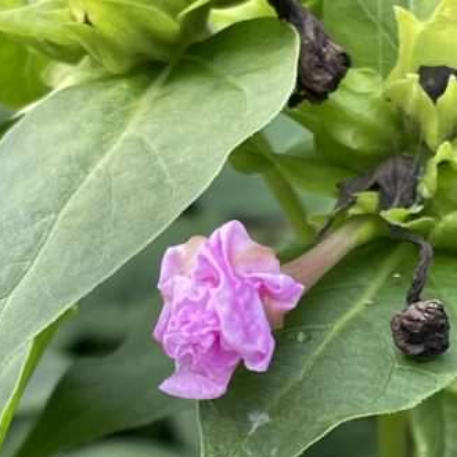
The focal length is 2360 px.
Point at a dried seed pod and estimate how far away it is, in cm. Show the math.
Location: (418, 313)
Edge pixels: (413, 233), (424, 359)
Size in the image = sqrt((424 - 413)^2 + (359 - 233)^2) = 126 px
Real size: about 2.0 cm
Distance from the camera = focal length * real size / size in the image = 2360 * 2.0 / 126 = 37.5 cm
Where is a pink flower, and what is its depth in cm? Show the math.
Location: (220, 309)
Edge pixels: (190, 398), (245, 230)
Size in the image = sqrt((245 - 190)^2 + (398 - 230)^2) = 177 px
Real size: about 2.8 cm
Distance from the camera = focal length * real size / size in the image = 2360 * 2.8 / 177 = 37.3 cm
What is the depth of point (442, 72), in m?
0.401
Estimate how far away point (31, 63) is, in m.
0.463
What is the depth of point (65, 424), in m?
0.457
